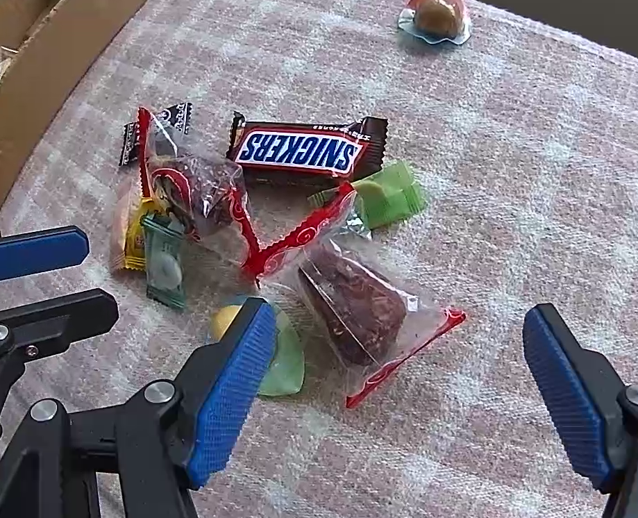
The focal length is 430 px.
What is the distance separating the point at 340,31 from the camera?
219 millimetres

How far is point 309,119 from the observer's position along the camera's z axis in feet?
0.689

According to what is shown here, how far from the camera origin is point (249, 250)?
0.183m

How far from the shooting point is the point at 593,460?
6.1 cm

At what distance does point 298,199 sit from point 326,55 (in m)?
0.085

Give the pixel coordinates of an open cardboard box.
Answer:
(32, 71)

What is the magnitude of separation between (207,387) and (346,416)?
101 mm

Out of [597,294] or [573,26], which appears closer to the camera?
[597,294]

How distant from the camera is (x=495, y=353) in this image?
0.164m

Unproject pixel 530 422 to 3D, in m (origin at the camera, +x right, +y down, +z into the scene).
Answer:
(0.083, 0.071, 0.152)

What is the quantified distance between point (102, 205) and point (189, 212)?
98 mm

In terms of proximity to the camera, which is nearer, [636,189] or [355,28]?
[636,189]

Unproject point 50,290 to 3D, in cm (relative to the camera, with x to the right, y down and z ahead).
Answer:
(-16.7, 2.5, 22.6)

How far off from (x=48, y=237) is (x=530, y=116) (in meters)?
0.231

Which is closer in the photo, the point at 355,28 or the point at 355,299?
the point at 355,299

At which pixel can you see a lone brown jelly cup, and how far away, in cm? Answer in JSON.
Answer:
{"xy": [435, 15], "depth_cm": 19.0}

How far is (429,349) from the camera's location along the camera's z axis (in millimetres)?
171

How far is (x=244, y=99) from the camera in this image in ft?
0.733

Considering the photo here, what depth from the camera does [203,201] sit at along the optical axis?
0.168 metres
